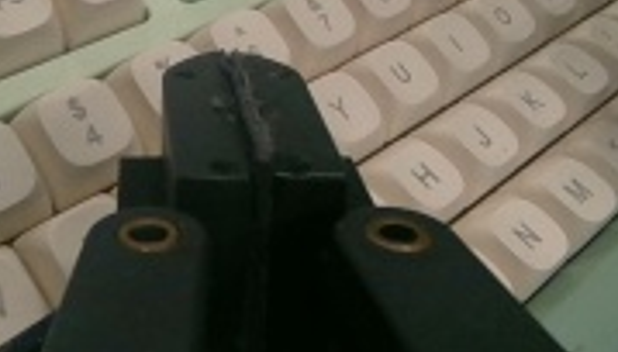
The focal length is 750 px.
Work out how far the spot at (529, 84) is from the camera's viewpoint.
Roughly 17.4 cm from the viewpoint.
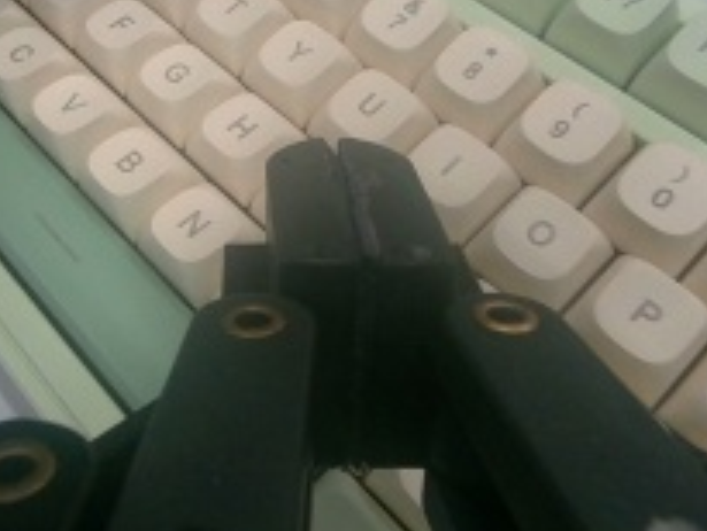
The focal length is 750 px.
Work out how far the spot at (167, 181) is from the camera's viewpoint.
Roughly 13.0 cm from the viewpoint.
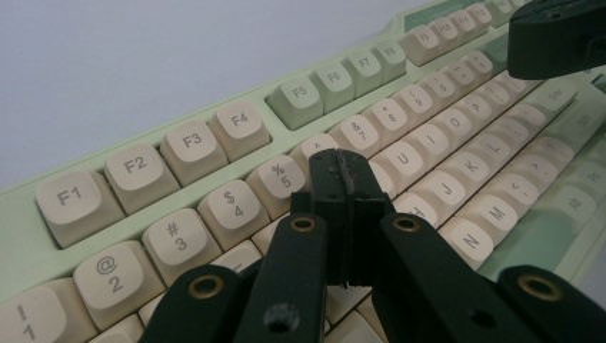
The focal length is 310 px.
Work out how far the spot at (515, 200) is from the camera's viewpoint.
Roughly 12.3 cm from the viewpoint.
